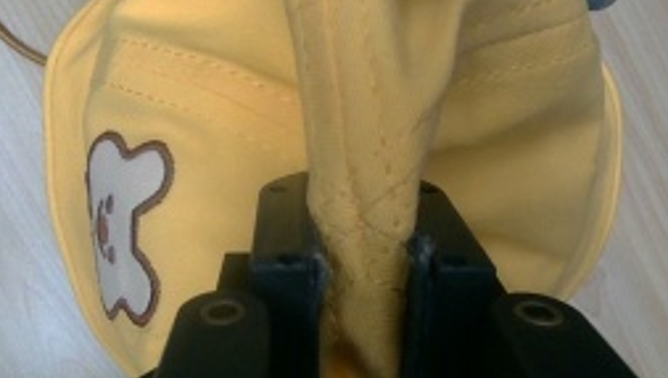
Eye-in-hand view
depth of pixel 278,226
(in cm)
8.7 cm
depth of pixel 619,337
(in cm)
37.1 cm
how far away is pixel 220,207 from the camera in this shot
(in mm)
118 mm
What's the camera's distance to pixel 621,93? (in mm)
378 mm
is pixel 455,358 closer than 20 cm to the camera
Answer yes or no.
Yes
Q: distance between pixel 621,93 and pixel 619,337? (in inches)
6.0 in
